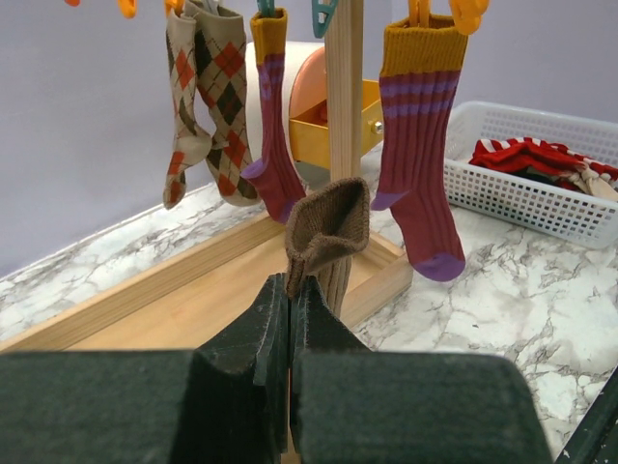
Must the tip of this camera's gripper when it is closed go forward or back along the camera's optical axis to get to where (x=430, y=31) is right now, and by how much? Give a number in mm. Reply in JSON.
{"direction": "forward", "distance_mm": 105}

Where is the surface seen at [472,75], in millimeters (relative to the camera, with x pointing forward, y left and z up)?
(844, -361, 362)

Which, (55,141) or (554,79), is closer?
(55,141)

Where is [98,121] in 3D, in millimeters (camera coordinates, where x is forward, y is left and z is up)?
(620, 353, 191)

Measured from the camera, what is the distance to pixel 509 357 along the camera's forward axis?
448 mm

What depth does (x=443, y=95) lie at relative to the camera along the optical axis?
0.29 metres

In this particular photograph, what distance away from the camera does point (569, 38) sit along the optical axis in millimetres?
672

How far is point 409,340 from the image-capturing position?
47.6 cm

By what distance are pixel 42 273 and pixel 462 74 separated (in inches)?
36.81

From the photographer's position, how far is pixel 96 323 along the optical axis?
506 millimetres

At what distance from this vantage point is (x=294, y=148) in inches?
24.83

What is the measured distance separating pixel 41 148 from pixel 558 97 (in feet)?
3.04

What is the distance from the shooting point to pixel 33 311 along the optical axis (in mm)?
561

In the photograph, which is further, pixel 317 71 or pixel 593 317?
pixel 317 71

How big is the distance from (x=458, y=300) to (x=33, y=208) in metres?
0.68

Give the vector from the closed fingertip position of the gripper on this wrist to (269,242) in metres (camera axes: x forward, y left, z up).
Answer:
(0.484, 0.064, 0.010)

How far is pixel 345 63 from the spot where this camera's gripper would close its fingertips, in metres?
0.33

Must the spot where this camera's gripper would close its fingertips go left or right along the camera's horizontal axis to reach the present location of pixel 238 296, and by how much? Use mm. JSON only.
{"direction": "left", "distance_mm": 99}

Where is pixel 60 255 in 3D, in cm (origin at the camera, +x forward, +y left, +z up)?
(65.9, 44.3, -3.3)

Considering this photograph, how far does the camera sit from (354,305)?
47.2 cm

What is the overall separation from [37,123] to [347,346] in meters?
0.68

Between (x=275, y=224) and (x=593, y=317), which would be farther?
(x=275, y=224)

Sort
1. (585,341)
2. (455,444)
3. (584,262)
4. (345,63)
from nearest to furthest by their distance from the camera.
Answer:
(455,444) < (345,63) < (585,341) < (584,262)

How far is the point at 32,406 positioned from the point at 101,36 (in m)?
0.69

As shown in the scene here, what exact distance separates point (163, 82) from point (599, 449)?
2.551 feet

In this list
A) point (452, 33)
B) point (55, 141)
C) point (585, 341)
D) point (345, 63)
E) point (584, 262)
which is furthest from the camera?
point (55, 141)

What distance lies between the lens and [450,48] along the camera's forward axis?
10.26 inches
